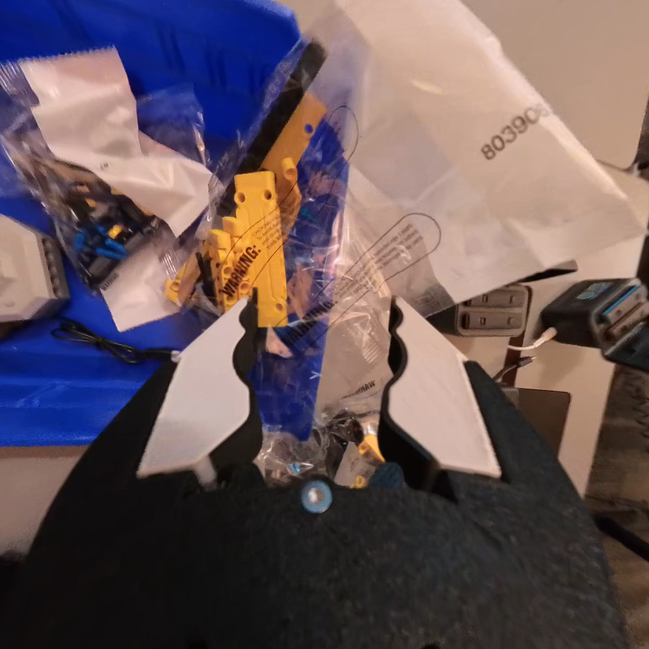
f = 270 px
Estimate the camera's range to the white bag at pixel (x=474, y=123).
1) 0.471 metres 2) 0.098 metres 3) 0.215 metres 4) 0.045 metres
2
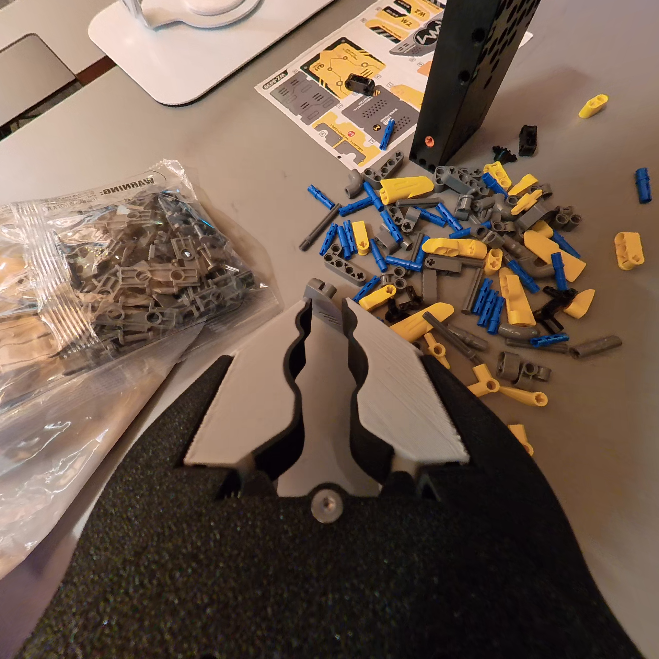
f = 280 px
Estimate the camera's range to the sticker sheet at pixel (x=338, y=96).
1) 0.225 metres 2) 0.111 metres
1
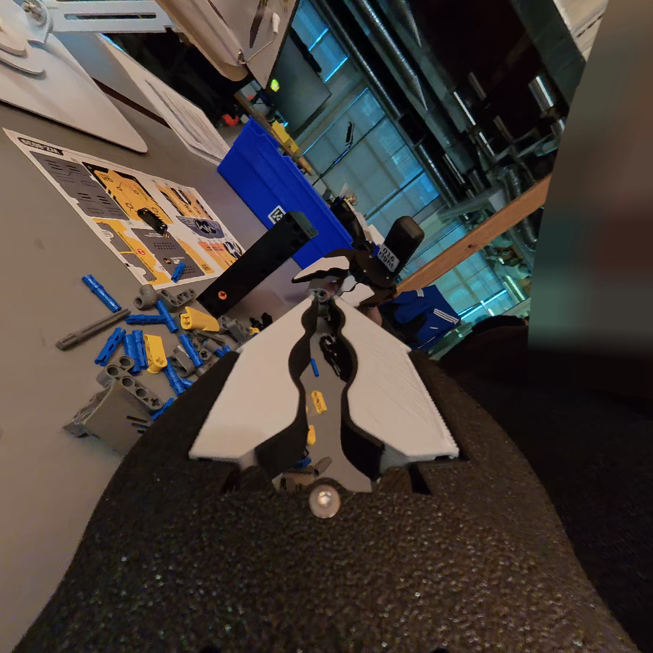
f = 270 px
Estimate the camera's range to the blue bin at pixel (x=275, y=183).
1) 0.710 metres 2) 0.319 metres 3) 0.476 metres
3
